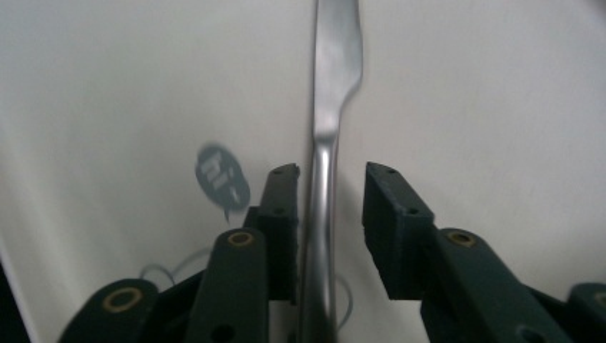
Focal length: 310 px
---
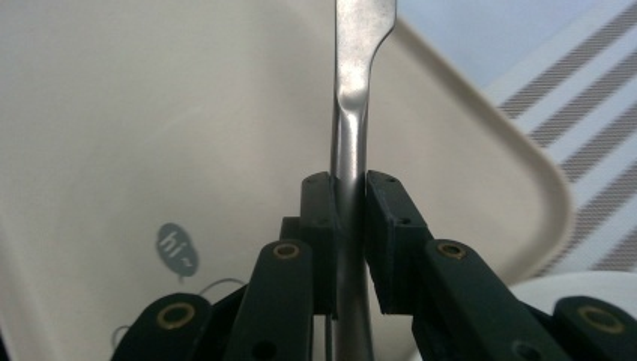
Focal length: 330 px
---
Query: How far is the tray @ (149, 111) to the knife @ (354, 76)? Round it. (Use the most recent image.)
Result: Around 15 centimeters.
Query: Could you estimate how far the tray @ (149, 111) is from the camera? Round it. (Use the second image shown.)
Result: Around 20 centimeters.
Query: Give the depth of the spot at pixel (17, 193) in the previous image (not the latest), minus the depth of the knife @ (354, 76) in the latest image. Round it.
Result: 2 centimeters.
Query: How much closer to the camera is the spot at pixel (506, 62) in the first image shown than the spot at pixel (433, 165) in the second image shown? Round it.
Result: 5 centimeters.
